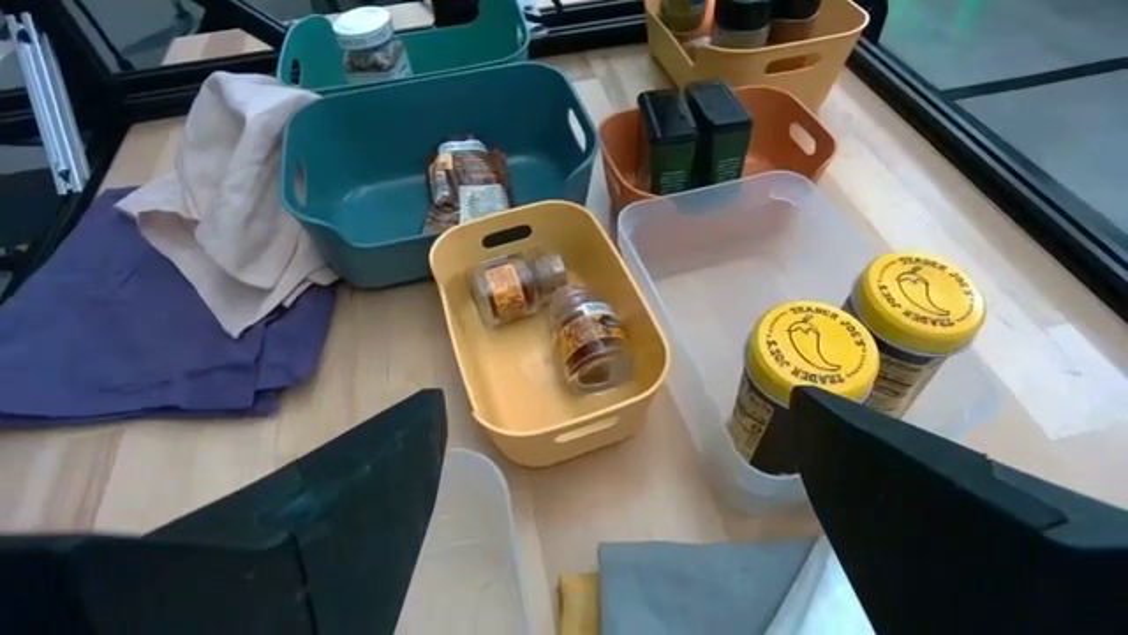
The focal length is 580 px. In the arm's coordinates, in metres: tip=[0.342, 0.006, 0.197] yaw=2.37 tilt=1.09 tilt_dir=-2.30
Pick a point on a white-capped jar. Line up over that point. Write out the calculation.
White-capped jar: pixel (365, 41)
Where the gripper would land: below the picture
Gap right in the picture ≈ -0.170 m
Gap up in the picture ≈ 0.390 m
Picture right, in the arm's axes = (cos(yaw), sin(yaw)) = (cos(2.37), sin(2.37)) = (-0.717, 0.697)
Picture up, in the arm's axes = (-sin(yaw), cos(yaw)) = (-0.697, -0.717)
Move = gap right × picture right + gap up × picture up = -0.170 × (-0.717, 0.697) + 0.390 × (-0.697, -0.717) = (-0.150, -0.398) m
Goal = tip + move = (0.342, 0.006) + (-0.150, -0.398) = (0.192, -0.392) m
Length of the move = √((-0.150)² + (-0.398)²) = 0.425 m
Lined up to begin with (within 0.02 m)? 0.425 ≥ 0.02, so no
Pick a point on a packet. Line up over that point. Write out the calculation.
Packet: pixel (462, 177)
Where the gripper would land: below the picture
Gap right in the picture ≈ -0.101 m
Gap up in the picture ≈ 0.315 m
Picture right, in the arm's axes = (cos(yaw), sin(yaw)) = (cos(2.37), sin(2.37)) = (-0.717, 0.697)
Picture up, in the arm's axes = (-sin(yaw), cos(yaw)) = (-0.697, -0.717)
Move = gap right × picture right + gap up × picture up = -0.101 × (-0.717, 0.697) + 0.315 × (-0.697, -0.717) = (-0.147, -0.296) m
Goal = tip + move = (0.342, 0.006) + (-0.147, -0.296) = (0.195, -0.290) m
Length of the move = √((-0.147)² + (-0.296)²) = 0.330 m
Lined up to begin with (within 0.02 m)? 0.330 ≥ 0.02, so no
